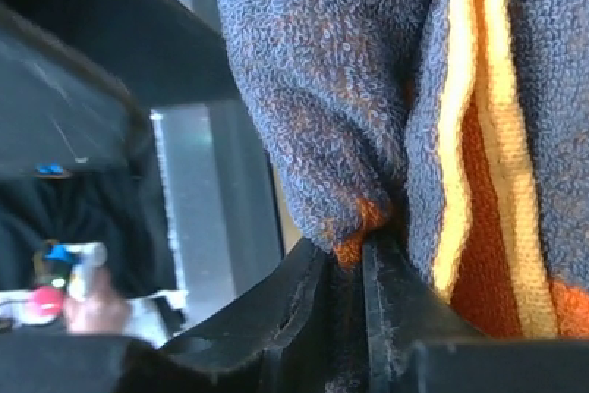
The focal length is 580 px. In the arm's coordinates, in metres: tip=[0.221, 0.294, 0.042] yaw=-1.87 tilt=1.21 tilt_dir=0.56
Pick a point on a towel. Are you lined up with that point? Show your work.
Towel: pixel (535, 35)
Going straight down, the gripper lands at: (398, 227)
Gap right in the picture ~ 0.054 m
Gap up in the picture ~ 0.050 m
Picture right, in the arm's axes = (cos(yaw), sin(yaw)) = (cos(-1.87), sin(-1.87)) = (-0.295, -0.956)
Picture up, in the arm's axes = (-sin(yaw), cos(yaw)) = (0.956, -0.295)
Move = gap right * picture right + gap up * picture up = 0.054 * (-0.295, -0.956) + 0.050 * (0.956, -0.295) = (0.032, -0.066) m
New position = tip + move = (0.221, 0.294) + (0.032, -0.066) = (0.253, 0.228) m
Length of the move = sqrt(0.032**2 + (-0.066)**2) = 0.073 m
Lined up (within 0.02 m)? 0.073 >= 0.02, so no
